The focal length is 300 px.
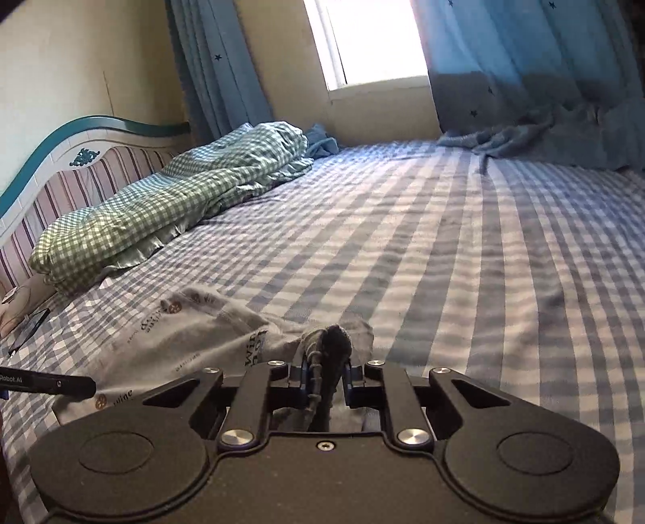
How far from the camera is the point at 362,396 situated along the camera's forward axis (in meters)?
0.094

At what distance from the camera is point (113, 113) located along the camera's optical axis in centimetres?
106.0

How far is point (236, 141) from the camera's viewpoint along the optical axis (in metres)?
0.972

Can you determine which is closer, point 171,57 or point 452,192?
point 452,192

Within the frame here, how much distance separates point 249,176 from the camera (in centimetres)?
80.0

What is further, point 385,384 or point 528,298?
point 528,298

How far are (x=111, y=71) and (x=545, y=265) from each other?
73.53 inches

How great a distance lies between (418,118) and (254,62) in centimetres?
86.0

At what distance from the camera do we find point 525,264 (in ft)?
0.934

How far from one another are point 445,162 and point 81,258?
3.103 feet

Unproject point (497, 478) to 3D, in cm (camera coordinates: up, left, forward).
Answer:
(-3.6, -3.1, 3.9)

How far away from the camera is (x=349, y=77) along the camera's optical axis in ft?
3.974

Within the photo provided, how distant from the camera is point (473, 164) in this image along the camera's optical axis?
659mm

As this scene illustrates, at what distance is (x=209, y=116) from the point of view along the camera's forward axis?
1303 millimetres

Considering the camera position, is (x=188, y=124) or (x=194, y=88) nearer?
(x=194, y=88)

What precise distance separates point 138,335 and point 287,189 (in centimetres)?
62.3

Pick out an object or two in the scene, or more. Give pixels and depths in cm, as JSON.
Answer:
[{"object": "pants", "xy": [169, 347], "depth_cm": 24.5}]

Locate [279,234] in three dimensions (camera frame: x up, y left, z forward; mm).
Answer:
(75, 82, 519)
